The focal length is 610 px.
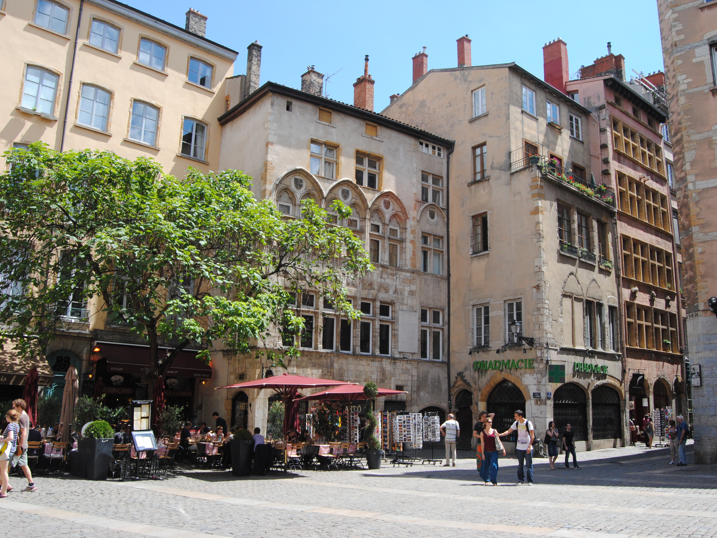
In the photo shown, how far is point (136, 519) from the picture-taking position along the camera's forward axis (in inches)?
333

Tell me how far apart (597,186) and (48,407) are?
24.0 m

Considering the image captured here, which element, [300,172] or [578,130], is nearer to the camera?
[300,172]

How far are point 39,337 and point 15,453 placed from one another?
16.4ft

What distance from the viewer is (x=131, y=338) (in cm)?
2205

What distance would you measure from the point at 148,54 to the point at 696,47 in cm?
2054

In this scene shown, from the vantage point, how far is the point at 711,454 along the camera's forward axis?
18730 millimetres

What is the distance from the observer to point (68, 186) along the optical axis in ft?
52.3

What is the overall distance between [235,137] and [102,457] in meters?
15.4

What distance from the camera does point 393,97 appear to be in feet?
112

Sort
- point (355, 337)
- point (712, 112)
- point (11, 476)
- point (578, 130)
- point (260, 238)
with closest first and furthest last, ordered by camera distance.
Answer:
point (11, 476) → point (260, 238) → point (712, 112) → point (355, 337) → point (578, 130)

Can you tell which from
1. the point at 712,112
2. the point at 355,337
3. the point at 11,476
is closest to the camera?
the point at 11,476

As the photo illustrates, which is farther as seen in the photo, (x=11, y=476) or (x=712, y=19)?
(x=712, y=19)

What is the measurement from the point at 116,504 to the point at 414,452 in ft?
46.2

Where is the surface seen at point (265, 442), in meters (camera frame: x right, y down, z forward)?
(-2.44, 4.56, 16.05)

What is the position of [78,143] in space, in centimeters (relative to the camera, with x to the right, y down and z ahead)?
(-1027, -461, 2233)

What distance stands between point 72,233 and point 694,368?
18.7 m

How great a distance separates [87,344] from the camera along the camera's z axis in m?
21.1

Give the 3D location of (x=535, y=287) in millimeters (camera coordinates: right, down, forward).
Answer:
(6899, 722, 23917)

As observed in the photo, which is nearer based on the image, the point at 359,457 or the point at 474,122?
the point at 359,457

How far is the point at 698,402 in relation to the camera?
755 inches

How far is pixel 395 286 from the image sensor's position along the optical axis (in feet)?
83.4

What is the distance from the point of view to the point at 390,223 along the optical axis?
26.0 metres
